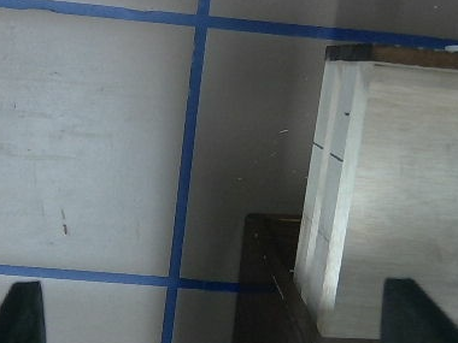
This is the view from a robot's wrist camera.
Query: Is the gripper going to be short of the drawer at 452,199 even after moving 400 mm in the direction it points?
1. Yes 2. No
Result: 2
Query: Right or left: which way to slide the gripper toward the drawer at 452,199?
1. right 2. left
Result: 1
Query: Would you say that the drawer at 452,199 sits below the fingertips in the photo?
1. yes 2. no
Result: 2
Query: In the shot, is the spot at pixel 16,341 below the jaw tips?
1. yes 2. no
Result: 1
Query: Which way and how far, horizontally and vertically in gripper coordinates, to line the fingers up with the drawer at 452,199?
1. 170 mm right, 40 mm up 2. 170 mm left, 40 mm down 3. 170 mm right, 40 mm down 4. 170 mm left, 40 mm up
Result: 3
